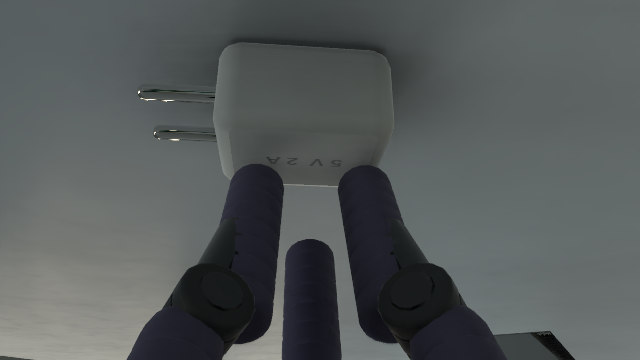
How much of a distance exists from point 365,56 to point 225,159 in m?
0.044

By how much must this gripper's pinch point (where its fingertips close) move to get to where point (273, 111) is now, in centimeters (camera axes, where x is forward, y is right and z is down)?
(-1.4, -0.8, -3.0)

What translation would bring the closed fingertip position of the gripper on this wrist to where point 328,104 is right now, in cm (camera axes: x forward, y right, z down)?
(-1.2, 0.4, -3.2)

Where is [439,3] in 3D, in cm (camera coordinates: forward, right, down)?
(11.4, 2.7, -3.9)

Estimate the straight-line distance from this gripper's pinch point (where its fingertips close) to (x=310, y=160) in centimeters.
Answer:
1.9

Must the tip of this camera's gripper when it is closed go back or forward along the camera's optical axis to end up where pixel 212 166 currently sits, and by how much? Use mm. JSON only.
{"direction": "forward", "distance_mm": 57}

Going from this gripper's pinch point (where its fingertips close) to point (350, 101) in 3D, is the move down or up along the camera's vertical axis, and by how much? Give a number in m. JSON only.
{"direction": "up", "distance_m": 0.032}

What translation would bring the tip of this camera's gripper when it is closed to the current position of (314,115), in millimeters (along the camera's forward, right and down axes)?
(-13, 1, -29)

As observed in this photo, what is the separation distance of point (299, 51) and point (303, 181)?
36 millimetres

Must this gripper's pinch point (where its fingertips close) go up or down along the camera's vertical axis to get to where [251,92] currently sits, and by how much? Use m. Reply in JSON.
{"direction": "up", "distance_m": 0.034}

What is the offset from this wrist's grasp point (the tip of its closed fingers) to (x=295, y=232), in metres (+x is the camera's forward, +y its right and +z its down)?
(0.120, -0.010, 0.011)

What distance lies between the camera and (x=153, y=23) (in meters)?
0.120

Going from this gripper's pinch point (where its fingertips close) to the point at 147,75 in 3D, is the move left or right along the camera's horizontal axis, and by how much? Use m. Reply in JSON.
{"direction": "left", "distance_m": 0.044}

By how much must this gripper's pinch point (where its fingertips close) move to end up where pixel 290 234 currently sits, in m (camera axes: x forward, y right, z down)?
(0.123, -0.012, 0.013)

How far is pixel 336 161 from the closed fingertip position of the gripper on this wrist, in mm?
20

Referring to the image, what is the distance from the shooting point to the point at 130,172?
19.1 centimetres

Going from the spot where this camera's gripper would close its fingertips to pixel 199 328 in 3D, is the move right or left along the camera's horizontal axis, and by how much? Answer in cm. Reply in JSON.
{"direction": "left", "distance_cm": 1.7}

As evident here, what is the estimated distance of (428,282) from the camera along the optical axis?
0.087 m

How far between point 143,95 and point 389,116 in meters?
0.059

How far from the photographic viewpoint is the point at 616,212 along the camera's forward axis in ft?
0.735
